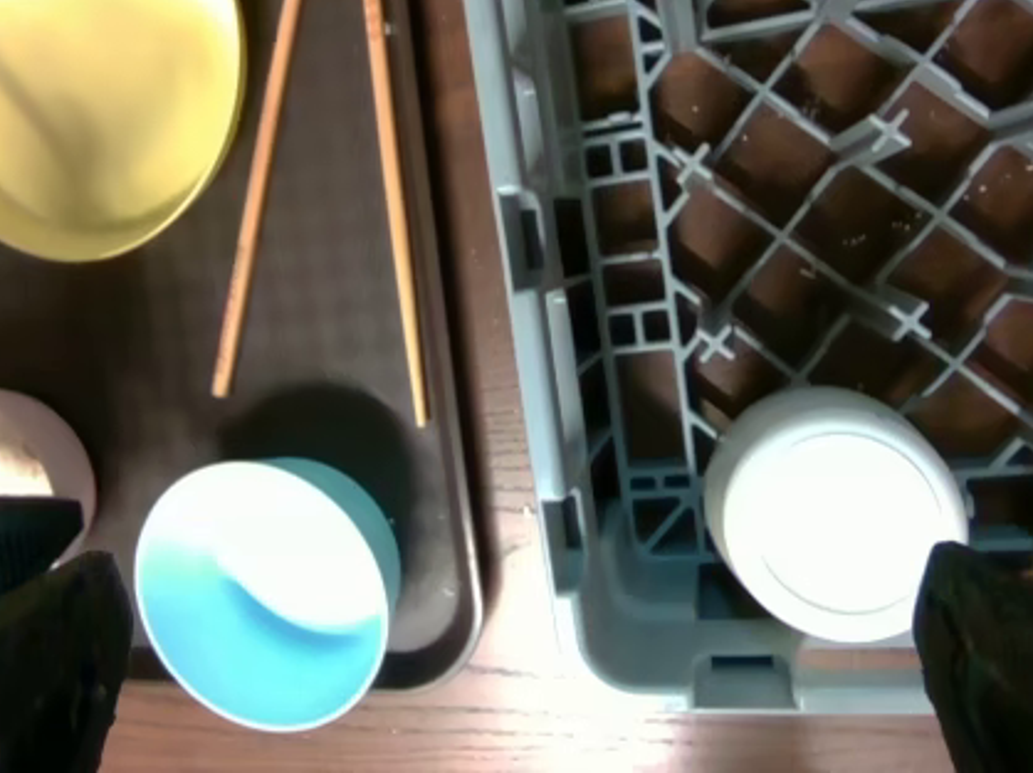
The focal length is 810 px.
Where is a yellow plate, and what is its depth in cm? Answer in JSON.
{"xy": [70, 55], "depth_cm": 37.9}
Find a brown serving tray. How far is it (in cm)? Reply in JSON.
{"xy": [441, 601], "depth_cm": 36.5}
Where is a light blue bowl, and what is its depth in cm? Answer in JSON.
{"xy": [260, 601], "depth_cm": 38.3}
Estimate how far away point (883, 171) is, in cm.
29.6
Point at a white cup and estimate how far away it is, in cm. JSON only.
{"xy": [839, 512], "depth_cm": 19.8}
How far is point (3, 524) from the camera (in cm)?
30.1
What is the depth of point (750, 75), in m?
0.30
